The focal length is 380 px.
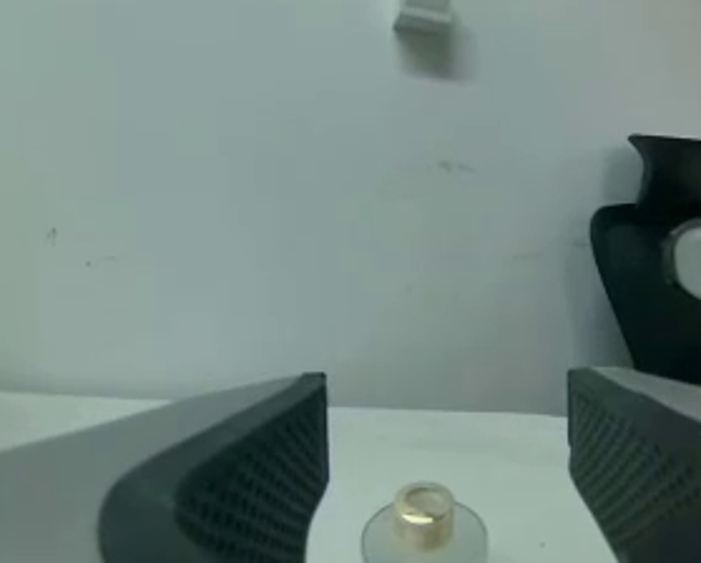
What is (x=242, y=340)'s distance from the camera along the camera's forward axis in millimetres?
549

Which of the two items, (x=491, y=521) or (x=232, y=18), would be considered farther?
(x=232, y=18)

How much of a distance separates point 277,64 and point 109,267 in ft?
1.17

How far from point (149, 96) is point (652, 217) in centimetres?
82.1

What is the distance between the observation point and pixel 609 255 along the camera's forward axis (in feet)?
1.71

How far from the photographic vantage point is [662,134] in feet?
1.95

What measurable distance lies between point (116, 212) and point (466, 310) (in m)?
0.52

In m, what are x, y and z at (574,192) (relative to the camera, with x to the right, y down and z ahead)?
(0.398, -0.151, 0.584)

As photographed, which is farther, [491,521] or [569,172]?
[569,172]

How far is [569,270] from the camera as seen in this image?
2.001ft

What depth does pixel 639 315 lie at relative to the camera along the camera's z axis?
1.722 feet

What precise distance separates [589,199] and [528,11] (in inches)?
14.74

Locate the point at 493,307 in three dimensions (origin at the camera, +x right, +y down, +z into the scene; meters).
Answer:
(0.232, 0.050, 0.600)

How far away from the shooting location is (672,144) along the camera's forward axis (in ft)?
1.65

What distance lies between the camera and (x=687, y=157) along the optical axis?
1.622 feet

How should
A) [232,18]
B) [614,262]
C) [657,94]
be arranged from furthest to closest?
[657,94] → [614,262] → [232,18]

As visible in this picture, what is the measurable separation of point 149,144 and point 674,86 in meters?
1.05

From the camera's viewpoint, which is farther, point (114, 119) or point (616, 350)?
point (616, 350)

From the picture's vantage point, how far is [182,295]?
52.6cm

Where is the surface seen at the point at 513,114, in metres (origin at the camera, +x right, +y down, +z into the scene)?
(0.263, -0.274, 0.539)

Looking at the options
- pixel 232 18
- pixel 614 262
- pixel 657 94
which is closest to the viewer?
pixel 232 18

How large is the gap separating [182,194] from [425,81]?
384mm

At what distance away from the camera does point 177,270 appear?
0.52m
